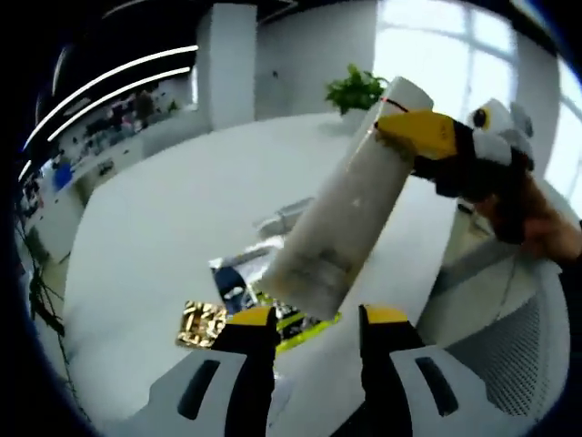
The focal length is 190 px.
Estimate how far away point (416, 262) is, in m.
0.271
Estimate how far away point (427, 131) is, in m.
0.084
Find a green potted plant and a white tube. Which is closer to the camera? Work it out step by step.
Green potted plant: pixel (355, 95), depth ≈ 76.9 cm
White tube: pixel (316, 268), depth ≈ 11.4 cm
Comparison: 11.4 < 76.9
Answer: white tube
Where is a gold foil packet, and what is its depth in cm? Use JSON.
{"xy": [203, 322], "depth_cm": 18.3}
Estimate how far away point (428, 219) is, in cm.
35.7
